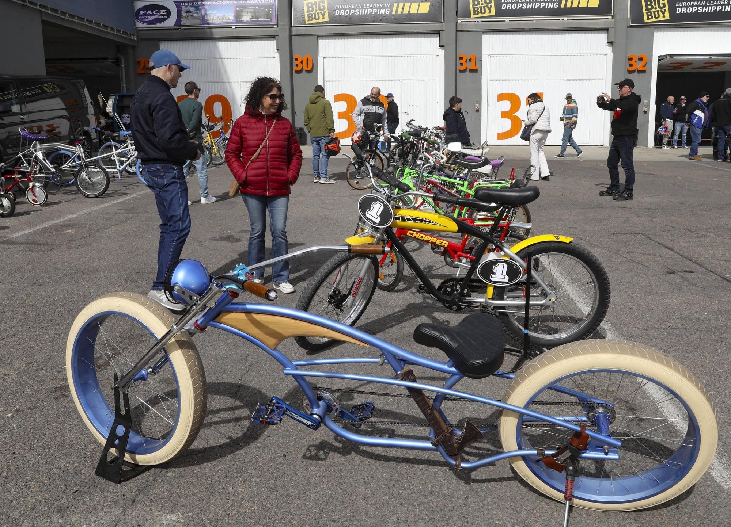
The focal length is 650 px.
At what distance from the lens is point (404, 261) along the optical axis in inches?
201

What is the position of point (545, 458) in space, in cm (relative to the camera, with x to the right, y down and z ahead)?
(75, 82, 271)

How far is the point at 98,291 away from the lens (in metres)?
6.04

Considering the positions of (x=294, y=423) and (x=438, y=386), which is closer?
(x=438, y=386)

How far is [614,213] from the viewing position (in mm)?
10023

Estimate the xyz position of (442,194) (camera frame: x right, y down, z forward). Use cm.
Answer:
(95, -85, 799)

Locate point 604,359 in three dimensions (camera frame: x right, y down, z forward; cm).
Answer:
(96, 39, 259)

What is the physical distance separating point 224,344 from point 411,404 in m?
1.61

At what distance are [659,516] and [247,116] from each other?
14.9ft

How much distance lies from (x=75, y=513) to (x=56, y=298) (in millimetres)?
3516

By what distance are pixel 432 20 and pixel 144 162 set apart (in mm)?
20269

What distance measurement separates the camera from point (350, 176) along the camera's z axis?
13320 mm

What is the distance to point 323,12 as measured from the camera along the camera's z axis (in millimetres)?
23781

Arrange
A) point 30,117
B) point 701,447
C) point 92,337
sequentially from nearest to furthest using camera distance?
point 701,447
point 92,337
point 30,117

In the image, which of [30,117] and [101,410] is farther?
[30,117]

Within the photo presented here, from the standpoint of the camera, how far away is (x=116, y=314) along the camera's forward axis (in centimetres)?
298

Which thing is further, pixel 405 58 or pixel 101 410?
pixel 405 58

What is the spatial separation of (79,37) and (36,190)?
45.9ft

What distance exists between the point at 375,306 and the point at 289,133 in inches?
70.2

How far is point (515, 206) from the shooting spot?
186 inches

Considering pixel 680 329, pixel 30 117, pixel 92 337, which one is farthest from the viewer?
pixel 30 117

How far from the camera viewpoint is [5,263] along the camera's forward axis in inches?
281

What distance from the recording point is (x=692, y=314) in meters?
5.25
